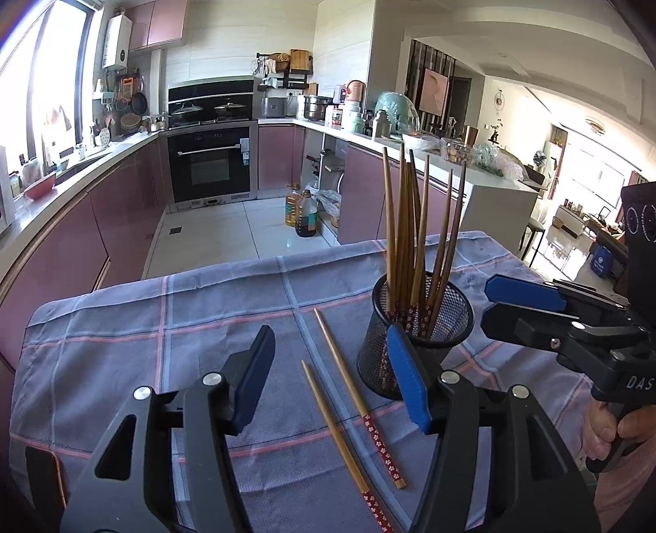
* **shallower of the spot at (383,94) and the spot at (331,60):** the spot at (383,94)
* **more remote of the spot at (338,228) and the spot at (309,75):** the spot at (309,75)
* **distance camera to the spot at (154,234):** 158 cm
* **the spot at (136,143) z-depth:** 112 cm
